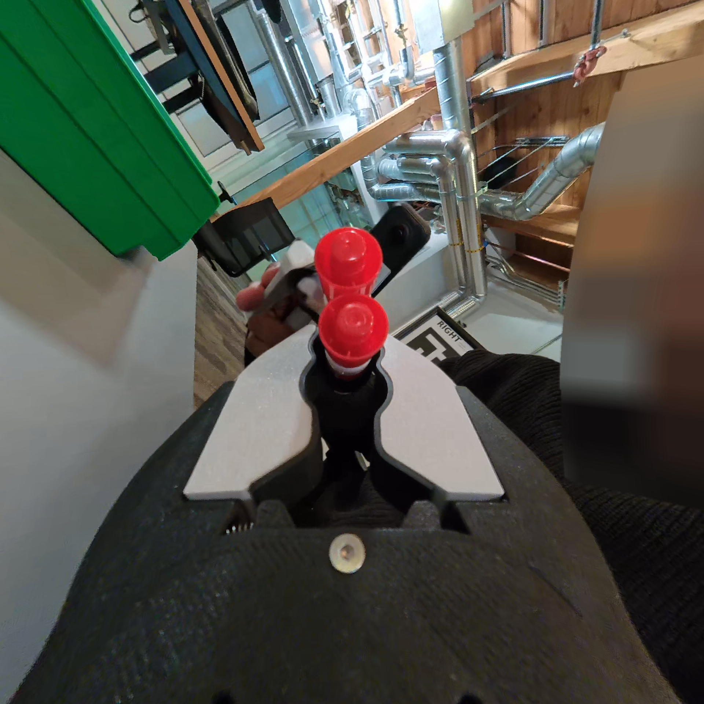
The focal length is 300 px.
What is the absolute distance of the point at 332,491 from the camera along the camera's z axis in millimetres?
344

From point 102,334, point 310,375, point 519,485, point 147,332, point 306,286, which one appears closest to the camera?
point 519,485

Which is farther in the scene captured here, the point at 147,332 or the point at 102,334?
the point at 147,332

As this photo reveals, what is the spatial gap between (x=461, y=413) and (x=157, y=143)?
28.0cm

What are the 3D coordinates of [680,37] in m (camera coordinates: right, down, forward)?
(1.604, -1.538, 1.443)

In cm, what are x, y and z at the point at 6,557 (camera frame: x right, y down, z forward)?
(-10.1, 6.0, 8.7)

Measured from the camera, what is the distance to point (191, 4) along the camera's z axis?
1.166 m

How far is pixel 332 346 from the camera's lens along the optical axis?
0.087m

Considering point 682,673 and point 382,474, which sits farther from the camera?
point 682,673

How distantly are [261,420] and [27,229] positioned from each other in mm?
216

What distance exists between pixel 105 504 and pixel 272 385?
0.320 feet

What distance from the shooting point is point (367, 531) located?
0.174 ft

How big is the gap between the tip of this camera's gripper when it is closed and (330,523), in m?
0.223

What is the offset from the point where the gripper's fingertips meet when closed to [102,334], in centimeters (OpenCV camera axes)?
(-15.2, -0.2, 3.7)

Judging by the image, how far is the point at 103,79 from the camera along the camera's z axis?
0.193 m

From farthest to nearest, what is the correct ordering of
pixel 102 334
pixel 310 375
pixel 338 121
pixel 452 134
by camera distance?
pixel 338 121
pixel 452 134
pixel 102 334
pixel 310 375

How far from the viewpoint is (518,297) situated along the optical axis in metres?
3.230

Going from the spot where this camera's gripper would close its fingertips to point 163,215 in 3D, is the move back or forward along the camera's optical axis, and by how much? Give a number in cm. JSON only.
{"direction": "forward", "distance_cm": 10.1}

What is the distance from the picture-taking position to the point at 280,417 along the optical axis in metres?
0.081

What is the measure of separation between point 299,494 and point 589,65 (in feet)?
8.601

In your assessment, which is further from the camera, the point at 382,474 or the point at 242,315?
the point at 242,315

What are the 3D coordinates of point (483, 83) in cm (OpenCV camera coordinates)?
(109.1, -222.9, 245.1)

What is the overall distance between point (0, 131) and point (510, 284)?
3.831m

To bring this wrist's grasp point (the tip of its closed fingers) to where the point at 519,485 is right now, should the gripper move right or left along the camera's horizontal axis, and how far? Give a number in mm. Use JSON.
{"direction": "right", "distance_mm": 38}

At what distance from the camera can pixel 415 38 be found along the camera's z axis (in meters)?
2.292

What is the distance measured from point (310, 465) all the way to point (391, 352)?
0.173 feet

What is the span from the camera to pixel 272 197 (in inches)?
101.76
